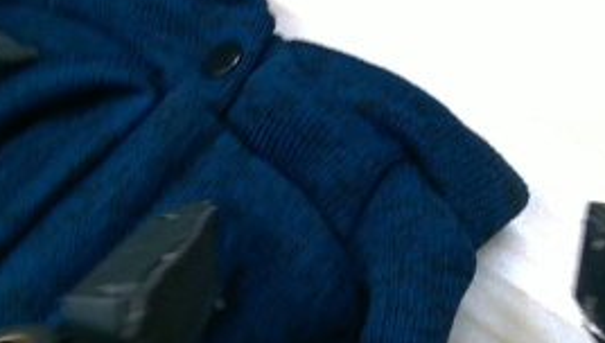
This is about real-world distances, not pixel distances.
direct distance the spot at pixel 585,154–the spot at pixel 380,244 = 74 mm
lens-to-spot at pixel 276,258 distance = 97 mm
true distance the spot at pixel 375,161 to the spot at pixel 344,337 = 36 mm
